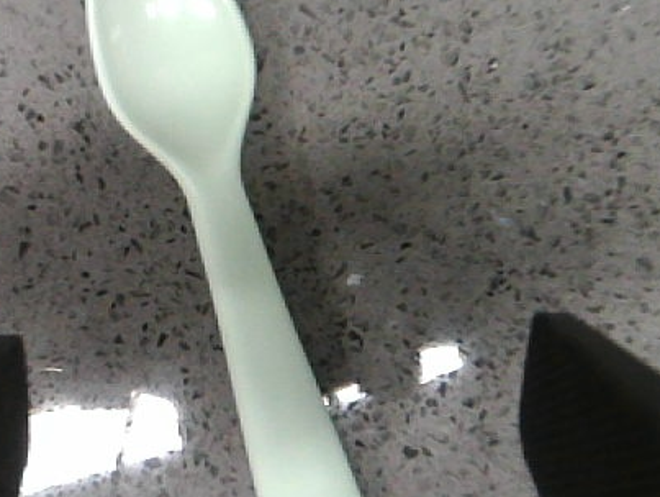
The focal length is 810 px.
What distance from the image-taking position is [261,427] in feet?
0.592

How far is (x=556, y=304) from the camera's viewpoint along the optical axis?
194 millimetres

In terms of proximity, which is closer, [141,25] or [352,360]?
[141,25]

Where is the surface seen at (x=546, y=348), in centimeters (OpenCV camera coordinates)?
(2.9, 1.3, 11.3)

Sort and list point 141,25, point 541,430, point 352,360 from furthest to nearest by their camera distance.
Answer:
1. point 352,360
2. point 141,25
3. point 541,430

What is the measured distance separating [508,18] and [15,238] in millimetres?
123

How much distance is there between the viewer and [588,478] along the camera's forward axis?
0.316 ft

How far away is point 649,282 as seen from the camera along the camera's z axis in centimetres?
19.6

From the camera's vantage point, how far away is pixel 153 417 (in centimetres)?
18.5

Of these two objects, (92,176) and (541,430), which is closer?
(541,430)

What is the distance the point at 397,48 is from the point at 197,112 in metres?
0.049

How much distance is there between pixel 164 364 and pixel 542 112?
10.4cm

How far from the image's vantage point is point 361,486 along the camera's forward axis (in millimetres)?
192

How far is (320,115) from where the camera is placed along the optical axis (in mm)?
185

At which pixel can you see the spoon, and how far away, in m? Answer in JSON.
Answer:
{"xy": [195, 159], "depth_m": 0.171}

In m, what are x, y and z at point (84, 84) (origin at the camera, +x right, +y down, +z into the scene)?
(-0.055, -0.037, 0.178)

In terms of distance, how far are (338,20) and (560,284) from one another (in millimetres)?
79

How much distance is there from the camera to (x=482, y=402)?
0.193 metres
